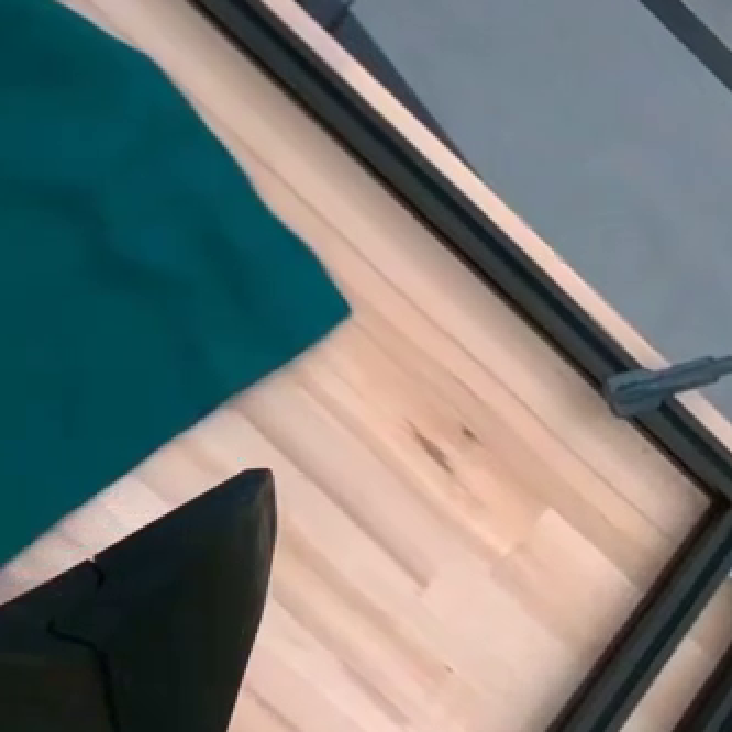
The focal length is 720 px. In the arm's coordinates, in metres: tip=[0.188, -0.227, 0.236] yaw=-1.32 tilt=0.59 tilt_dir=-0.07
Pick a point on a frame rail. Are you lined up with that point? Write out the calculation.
Frame rail: pixel (625, 645)
Spot straight below the gripper: (359, 516)
Error right in the picture: about 0.132 m
Error up in the picture: about -0.062 m
Picture right, in the arm's axes = (cos(yaw), sin(yaw)) = (cos(-1.32), sin(-1.32)) = (0.248, -0.969)
Picture up, in the arm's axes = (-sin(yaw), cos(yaw)) = (0.969, 0.248)
Move = error right * picture right + error up * picture up = 0.132 * (0.248, -0.969) + (-0.062) * (0.969, 0.248) = (-0.027, -0.143) m
Target = tip + move = (0.188, -0.227) + (-0.027, -0.143) = (0.161, -0.370) m
Distance to move = sqrt((-0.027)^2 + (-0.143)^2) = 0.146 m
Lined up (within 0.02 m)? 0.146 >= 0.02, so no
